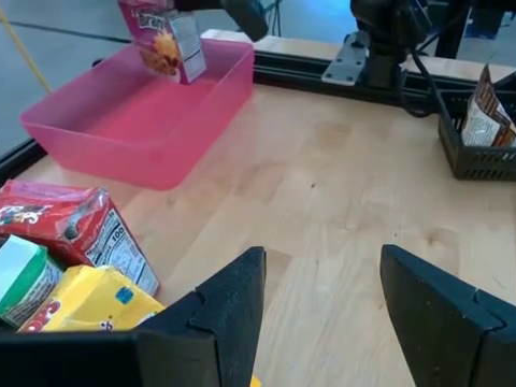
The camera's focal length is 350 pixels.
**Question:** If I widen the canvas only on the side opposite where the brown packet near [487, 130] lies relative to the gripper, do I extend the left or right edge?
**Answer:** left

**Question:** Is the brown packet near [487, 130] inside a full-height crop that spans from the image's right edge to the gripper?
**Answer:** yes

